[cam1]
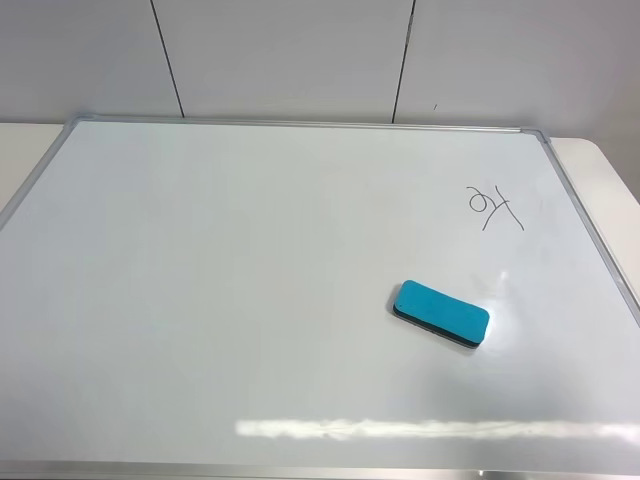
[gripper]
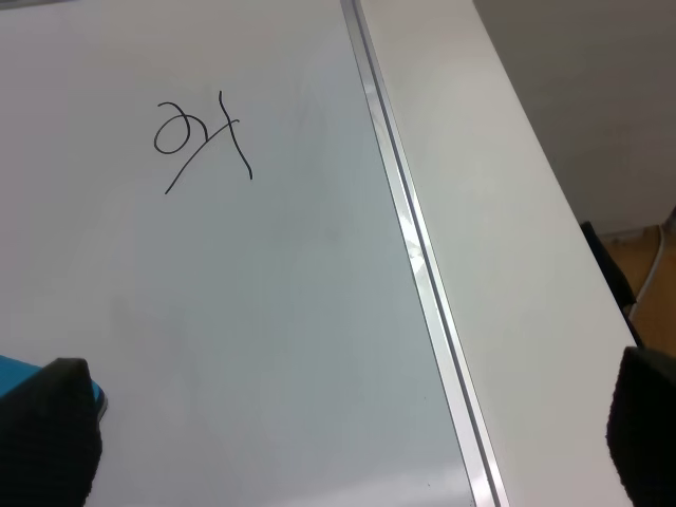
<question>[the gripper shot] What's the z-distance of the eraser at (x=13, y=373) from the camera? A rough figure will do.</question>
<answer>41 centimetres</answer>
